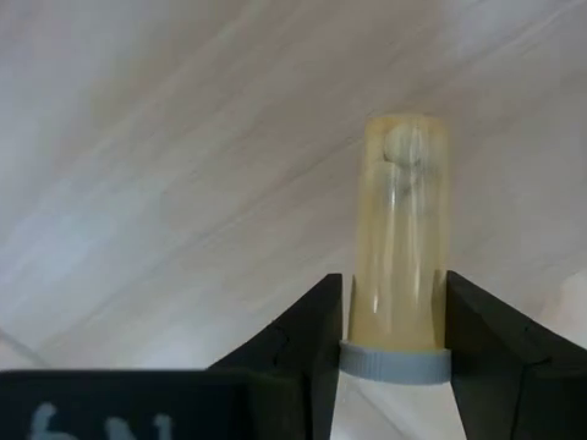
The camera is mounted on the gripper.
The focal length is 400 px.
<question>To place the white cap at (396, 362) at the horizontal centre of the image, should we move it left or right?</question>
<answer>left</answer>
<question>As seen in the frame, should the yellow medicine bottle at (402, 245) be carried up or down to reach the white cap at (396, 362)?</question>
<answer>down</answer>
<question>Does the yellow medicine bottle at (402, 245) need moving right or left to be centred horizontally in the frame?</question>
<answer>left</answer>
